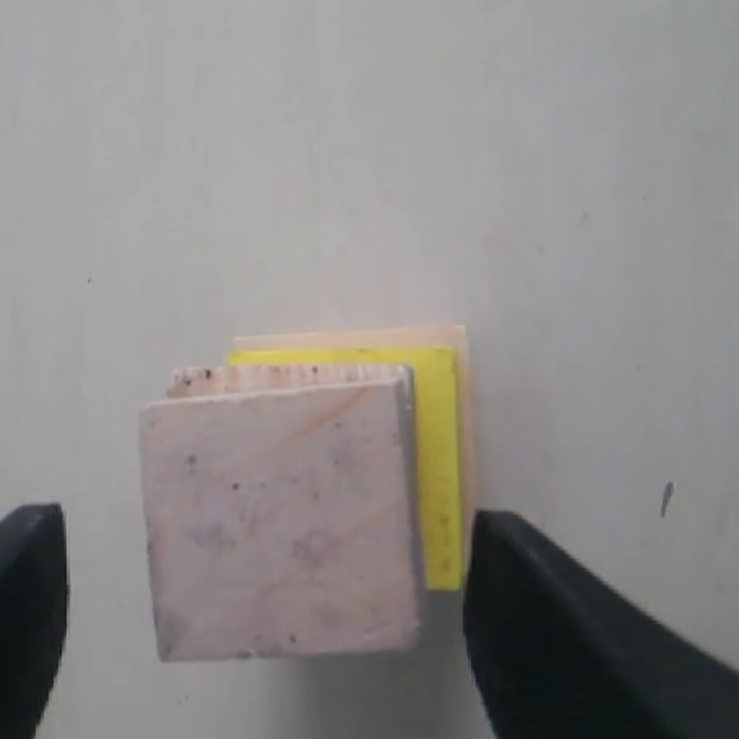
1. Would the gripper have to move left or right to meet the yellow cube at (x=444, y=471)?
right
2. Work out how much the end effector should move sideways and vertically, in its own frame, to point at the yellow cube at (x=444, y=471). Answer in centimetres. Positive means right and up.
[4.3, -2.6]
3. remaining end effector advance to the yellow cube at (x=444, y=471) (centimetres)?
7.6
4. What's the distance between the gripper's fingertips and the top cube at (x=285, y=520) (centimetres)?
0.7
